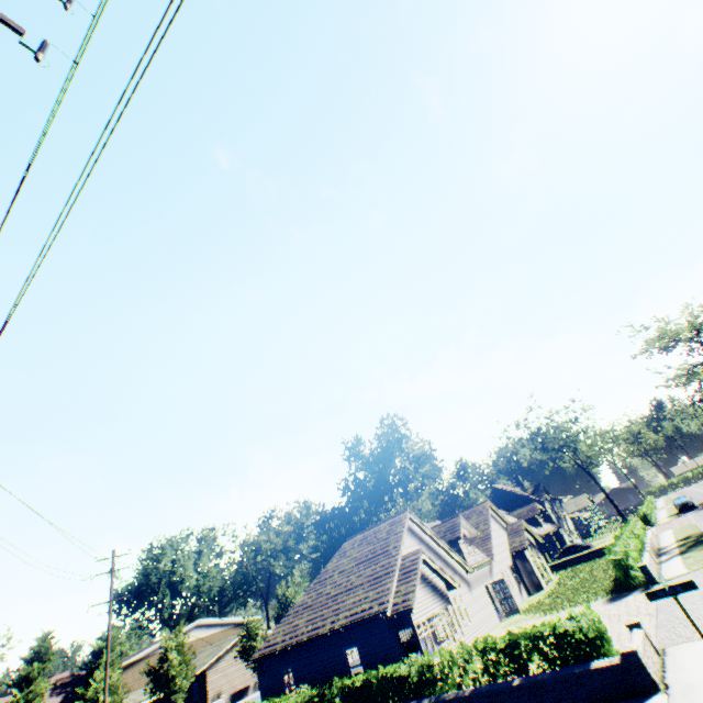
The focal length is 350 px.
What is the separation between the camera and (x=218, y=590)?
214 ft

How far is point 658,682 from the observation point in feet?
30.0

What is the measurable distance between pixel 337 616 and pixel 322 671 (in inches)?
103

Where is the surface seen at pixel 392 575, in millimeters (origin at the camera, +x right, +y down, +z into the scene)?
(2164, 11745, 18469)

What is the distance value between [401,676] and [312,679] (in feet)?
26.3

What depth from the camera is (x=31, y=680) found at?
4509 centimetres

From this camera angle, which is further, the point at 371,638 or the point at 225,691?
the point at 225,691

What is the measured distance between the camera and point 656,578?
1911 cm

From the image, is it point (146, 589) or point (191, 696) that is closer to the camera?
point (191, 696)

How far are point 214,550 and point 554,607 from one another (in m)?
76.0

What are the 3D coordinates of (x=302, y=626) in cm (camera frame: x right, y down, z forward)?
(-281, 1579, 2017)

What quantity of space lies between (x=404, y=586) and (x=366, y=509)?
177 ft

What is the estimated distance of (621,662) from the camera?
945 cm

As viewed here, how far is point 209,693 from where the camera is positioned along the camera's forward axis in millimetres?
39250

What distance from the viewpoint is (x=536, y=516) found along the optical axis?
44.6 m

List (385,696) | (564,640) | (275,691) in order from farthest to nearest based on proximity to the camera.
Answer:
(275,691)
(385,696)
(564,640)

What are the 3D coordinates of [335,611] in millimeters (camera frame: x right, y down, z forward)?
(-872, 14227, 19250)

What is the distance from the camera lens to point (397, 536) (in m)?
21.1

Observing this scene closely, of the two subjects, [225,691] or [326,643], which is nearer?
[326,643]

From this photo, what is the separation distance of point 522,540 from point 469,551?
8063 mm

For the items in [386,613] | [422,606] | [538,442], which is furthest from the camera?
[538,442]

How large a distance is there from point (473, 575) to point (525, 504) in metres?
26.2

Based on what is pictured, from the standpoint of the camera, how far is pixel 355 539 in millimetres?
24328
